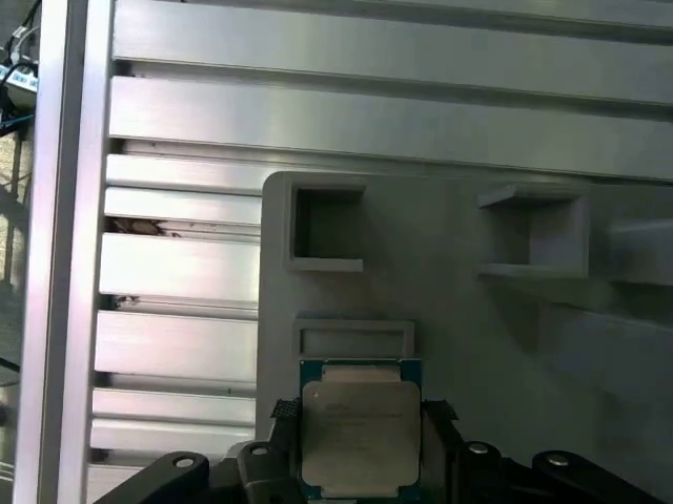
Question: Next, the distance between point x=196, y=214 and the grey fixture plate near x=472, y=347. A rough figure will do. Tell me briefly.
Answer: Straight-line distance, point x=196, y=214 to the grey fixture plate near x=472, y=347: 0.16 m.

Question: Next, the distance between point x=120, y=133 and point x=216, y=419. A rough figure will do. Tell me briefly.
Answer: Straight-line distance, point x=120, y=133 to point x=216, y=419: 0.15 m.

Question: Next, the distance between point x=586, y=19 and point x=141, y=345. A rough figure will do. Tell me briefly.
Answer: Straight-line distance, point x=586, y=19 to point x=141, y=345: 0.29 m.

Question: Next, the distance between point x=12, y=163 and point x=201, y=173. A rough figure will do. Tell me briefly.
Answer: Straight-line distance, point x=12, y=163 to point x=201, y=173: 1.13 m.

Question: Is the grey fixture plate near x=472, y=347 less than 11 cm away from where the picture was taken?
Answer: No.

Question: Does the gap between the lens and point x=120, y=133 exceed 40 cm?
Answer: No.

